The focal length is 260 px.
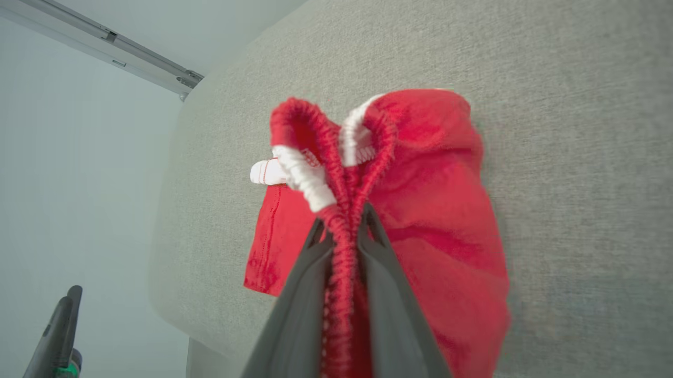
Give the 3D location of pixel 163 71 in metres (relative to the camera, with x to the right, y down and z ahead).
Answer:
(-0.666, -0.458, 0.987)

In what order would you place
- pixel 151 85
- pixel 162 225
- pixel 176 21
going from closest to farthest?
pixel 162 225 → pixel 176 21 → pixel 151 85

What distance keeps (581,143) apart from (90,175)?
1006 millimetres

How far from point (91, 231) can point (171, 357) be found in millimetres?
435

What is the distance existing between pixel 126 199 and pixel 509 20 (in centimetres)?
96.6

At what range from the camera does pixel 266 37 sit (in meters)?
0.411

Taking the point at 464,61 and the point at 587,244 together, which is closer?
the point at 587,244

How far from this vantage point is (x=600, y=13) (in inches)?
5.53

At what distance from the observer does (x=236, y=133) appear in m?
0.366

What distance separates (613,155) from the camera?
4.99 inches

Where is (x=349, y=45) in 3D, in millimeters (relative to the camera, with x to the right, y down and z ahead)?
(16, -147, 265)

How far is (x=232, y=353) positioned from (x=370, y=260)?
33.2 centimetres

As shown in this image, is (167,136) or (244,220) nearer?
(244,220)

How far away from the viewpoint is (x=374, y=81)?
0.232m

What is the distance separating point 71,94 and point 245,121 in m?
0.755

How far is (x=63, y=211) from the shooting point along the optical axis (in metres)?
0.642

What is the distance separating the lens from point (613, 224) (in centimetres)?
12.3

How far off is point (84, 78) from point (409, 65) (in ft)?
3.304

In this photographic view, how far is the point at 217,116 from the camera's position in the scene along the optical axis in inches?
16.73

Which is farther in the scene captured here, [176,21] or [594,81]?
[176,21]

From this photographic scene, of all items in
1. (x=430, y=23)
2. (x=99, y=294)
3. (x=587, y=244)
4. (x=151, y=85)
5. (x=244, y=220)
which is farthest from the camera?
(x=151, y=85)

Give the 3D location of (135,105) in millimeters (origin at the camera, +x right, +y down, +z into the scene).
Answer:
(-669, -278, 851)

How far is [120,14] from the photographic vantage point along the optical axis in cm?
79.0
